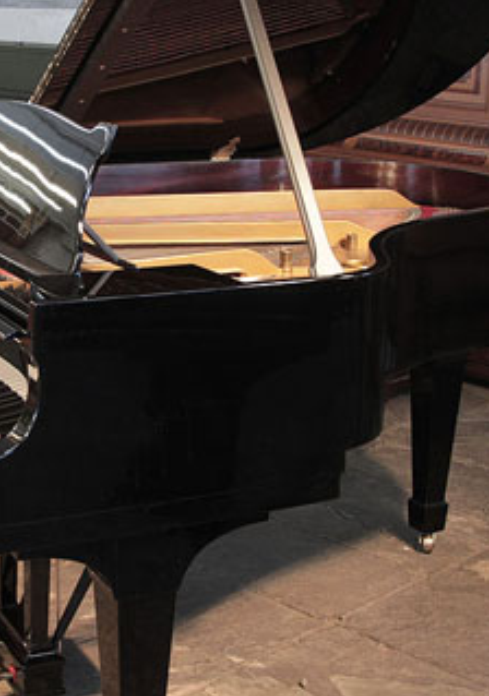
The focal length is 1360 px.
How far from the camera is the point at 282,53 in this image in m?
3.45

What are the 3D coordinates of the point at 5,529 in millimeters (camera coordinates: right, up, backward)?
(-347, -263, -1974)

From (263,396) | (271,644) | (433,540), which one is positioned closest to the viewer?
(263,396)

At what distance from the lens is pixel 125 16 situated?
9.17ft

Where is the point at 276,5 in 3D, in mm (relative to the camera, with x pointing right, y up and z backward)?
(77, 826, -3258)

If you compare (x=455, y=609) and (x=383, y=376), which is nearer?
(x=383, y=376)

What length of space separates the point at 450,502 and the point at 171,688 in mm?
1396

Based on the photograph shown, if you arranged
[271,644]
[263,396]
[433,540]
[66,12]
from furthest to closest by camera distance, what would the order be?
[66,12]
[433,540]
[271,644]
[263,396]

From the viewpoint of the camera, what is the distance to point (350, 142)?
5.32m

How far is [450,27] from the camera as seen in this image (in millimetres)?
3357

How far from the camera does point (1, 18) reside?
8.30m

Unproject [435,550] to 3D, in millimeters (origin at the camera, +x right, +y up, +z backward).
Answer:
(509, -541, -3708)

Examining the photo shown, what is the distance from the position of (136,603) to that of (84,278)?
1.72ft

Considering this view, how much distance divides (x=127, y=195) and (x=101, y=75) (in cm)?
62

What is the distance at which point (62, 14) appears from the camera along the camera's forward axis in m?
7.89

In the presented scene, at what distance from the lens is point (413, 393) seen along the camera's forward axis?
11.6ft

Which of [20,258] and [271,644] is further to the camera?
[271,644]

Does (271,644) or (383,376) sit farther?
(271,644)

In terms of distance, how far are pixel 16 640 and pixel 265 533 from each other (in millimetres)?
1078

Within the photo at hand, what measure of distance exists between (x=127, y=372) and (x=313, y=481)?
0.41 metres

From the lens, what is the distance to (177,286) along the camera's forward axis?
2148 millimetres

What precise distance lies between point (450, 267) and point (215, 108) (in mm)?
961

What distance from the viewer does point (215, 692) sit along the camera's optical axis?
2.91m
